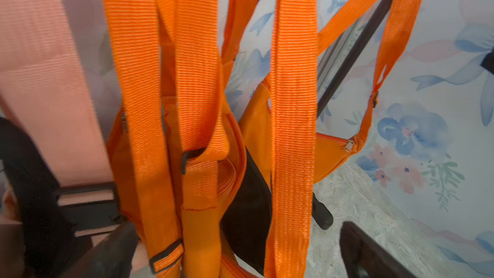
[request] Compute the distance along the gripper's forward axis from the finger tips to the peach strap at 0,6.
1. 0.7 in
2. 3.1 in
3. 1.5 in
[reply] 3
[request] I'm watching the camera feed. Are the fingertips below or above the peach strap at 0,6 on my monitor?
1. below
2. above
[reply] 1
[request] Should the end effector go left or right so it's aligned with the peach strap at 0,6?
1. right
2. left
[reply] 2
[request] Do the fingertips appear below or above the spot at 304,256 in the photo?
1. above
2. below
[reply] 1
